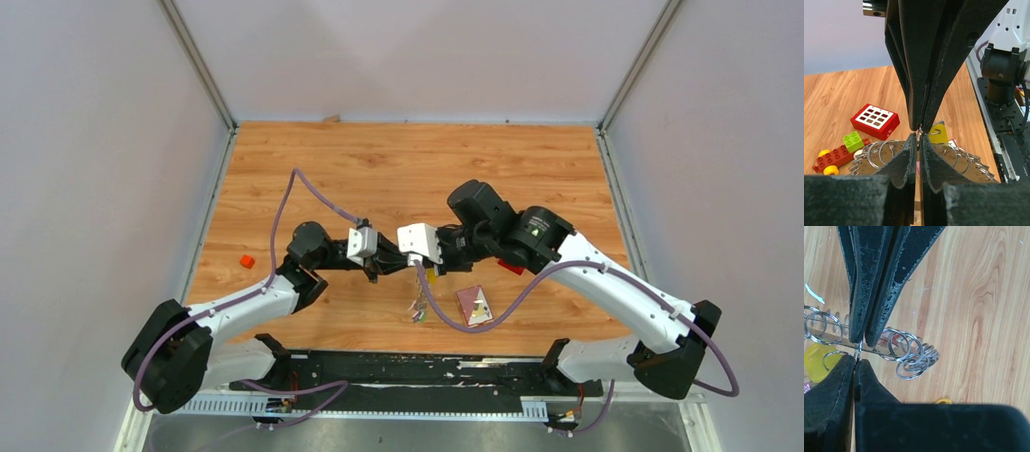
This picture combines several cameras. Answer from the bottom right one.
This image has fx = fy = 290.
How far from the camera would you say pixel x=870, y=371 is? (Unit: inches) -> roughly 4.7 inches
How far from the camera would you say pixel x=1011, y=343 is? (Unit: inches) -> roughly 19.4 inches
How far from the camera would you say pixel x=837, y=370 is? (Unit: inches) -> roughly 4.7 inches
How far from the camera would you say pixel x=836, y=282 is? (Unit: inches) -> roughly 13.9 inches
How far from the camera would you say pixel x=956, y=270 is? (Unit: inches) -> roughly 16.8 inches
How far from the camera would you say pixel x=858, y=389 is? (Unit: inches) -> roughly 3.8 inches
